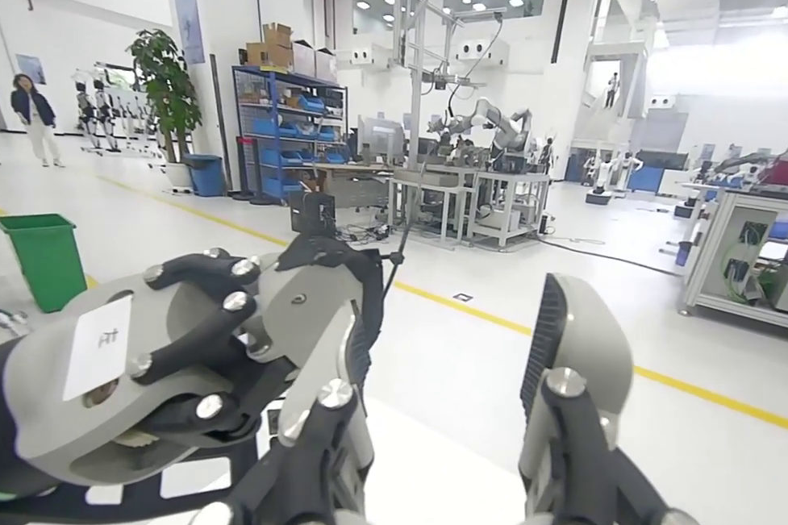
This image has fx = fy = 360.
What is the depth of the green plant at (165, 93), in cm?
403.8
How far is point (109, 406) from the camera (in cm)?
11.2
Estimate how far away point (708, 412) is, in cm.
171.8
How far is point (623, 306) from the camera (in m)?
2.859
